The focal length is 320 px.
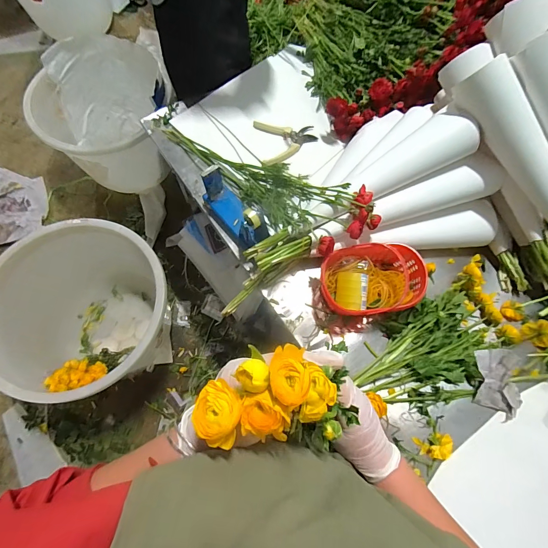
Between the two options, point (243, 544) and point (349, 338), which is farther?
point (349, 338)

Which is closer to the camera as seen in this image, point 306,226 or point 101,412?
point 306,226

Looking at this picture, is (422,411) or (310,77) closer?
(422,411)

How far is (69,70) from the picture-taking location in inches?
56.69

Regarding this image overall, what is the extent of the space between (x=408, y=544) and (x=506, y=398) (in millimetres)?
533

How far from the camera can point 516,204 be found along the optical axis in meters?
0.664

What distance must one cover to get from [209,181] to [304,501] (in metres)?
0.617

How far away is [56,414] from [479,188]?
1622 millimetres

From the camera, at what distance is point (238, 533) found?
20.4 cm

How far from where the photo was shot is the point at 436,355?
0.648 m

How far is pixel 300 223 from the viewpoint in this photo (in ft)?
2.145

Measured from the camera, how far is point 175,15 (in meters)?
0.772

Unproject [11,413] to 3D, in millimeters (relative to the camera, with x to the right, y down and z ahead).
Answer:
(-1050, 556, 1296)

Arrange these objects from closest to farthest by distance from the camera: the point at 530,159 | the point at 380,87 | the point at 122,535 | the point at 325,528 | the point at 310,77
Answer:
the point at 122,535
the point at 325,528
the point at 530,159
the point at 380,87
the point at 310,77

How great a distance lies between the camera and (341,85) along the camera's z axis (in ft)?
2.768

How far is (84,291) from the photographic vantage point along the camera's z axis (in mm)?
1383

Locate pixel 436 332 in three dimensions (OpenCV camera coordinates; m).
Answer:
(0.332, 0.120, 0.663)

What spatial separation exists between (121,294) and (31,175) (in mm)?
924

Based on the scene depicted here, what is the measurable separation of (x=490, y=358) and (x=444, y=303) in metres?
0.131

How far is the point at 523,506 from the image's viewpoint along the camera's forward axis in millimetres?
586

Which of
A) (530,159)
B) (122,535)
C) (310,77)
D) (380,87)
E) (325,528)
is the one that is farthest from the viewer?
(310,77)

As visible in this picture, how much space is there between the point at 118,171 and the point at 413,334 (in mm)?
1399

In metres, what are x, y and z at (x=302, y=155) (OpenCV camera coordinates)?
(0.072, -0.300, 0.823)
